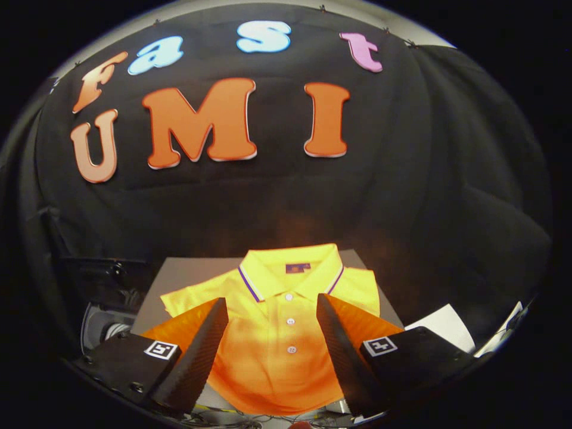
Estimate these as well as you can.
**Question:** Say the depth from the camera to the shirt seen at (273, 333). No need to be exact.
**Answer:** 180 millimetres.

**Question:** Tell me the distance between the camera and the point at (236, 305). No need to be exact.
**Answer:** 224 millimetres.

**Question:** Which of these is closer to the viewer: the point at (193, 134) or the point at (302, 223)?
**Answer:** The point at (193, 134).

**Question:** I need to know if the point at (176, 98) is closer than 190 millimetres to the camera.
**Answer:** No.

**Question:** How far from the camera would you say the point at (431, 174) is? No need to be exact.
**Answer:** 704 millimetres.

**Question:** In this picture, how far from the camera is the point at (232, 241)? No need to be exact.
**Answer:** 737 millimetres.

